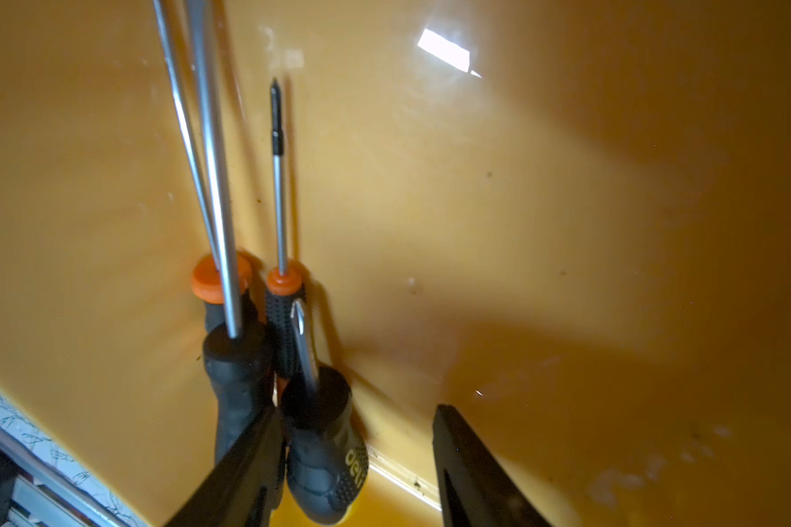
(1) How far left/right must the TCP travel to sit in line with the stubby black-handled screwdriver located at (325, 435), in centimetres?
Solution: left by 1.1
